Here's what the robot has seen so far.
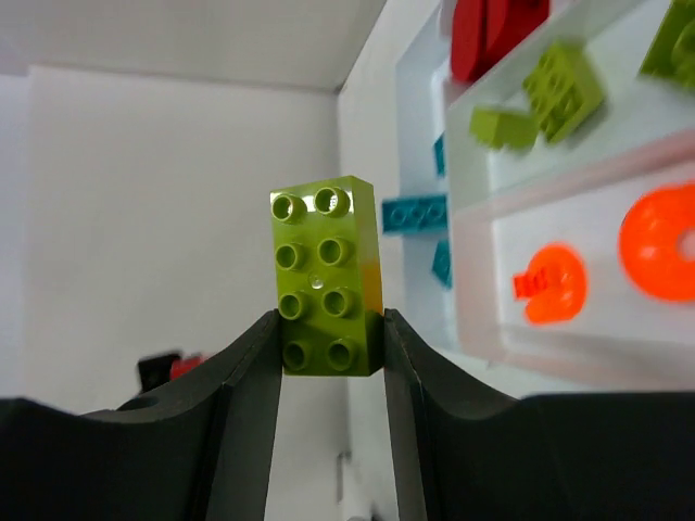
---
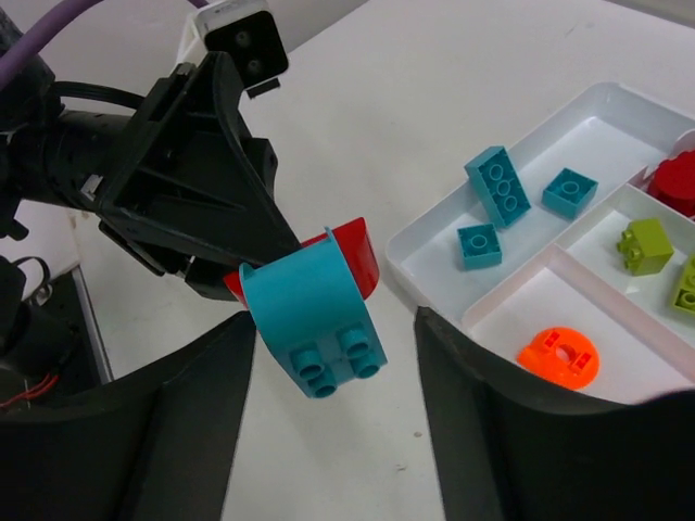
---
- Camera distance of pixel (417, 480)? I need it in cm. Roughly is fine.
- Depth: 30 cm.
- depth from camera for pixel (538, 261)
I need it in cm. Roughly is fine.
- Looks like 33 cm.
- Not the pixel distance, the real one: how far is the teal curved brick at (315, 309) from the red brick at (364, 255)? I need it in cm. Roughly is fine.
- approx 6 cm
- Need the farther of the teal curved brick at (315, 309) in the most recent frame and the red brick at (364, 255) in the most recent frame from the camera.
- The more distant is the red brick.
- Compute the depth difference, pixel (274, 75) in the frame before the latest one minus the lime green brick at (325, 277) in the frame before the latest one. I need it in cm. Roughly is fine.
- 65 cm.
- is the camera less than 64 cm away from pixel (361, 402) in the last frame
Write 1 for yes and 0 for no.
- 1
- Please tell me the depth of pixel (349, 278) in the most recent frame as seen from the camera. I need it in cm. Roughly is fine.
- It's roughly 13 cm from the lens.
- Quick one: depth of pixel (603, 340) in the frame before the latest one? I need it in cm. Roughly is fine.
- Close to 23 cm.
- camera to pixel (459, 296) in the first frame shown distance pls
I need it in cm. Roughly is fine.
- 31 cm.
